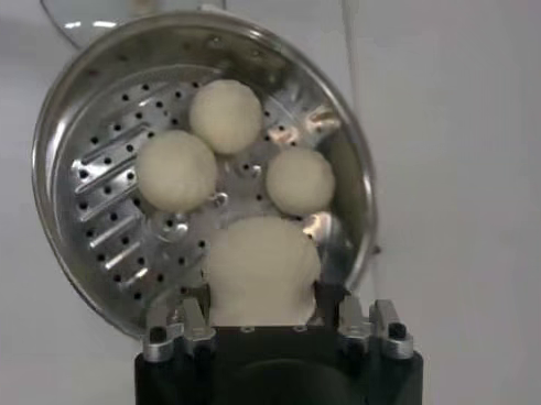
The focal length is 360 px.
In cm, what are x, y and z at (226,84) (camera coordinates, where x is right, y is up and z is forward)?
(-4.4, 11.6, 35.7)

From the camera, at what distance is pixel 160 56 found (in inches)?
13.68

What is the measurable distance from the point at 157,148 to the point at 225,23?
0.444 feet

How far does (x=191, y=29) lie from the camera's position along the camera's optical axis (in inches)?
12.90

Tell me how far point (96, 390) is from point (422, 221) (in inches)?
19.85

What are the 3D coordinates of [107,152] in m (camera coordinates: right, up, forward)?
(-0.152, 0.047, 0.330)

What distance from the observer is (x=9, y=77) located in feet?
1.481

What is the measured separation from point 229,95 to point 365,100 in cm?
41.1

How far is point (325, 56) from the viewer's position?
27.05 inches

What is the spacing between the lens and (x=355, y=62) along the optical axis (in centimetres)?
71.5

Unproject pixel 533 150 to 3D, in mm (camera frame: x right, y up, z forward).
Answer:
(399, 79, 573)

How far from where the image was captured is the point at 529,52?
23.78 inches

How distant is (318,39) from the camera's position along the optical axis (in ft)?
2.274

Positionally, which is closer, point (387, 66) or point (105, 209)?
point (105, 209)

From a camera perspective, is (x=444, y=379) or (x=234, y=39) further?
(x=444, y=379)

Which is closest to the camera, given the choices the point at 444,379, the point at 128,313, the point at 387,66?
the point at 128,313

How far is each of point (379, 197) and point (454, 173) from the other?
0.384 feet

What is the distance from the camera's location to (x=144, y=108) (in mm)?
356

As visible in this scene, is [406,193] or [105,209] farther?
[406,193]

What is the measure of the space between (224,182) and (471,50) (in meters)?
0.474

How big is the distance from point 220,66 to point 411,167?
1.172ft

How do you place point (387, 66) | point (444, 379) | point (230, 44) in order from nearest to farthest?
1. point (230, 44)
2. point (444, 379)
3. point (387, 66)

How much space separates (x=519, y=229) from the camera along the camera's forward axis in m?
0.560
